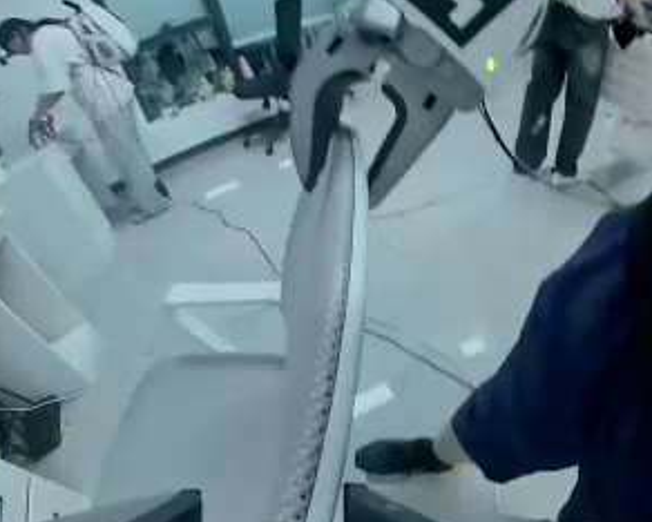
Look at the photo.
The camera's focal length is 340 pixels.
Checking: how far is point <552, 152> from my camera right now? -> Depth: 175 centimeters.
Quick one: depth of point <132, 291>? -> Depth: 154 centimeters.
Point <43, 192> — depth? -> 140 centimeters from the camera.
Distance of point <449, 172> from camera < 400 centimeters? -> Yes.
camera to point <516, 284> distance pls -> The camera is 122 centimeters from point <516, 284>.
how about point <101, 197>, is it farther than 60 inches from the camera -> Yes.
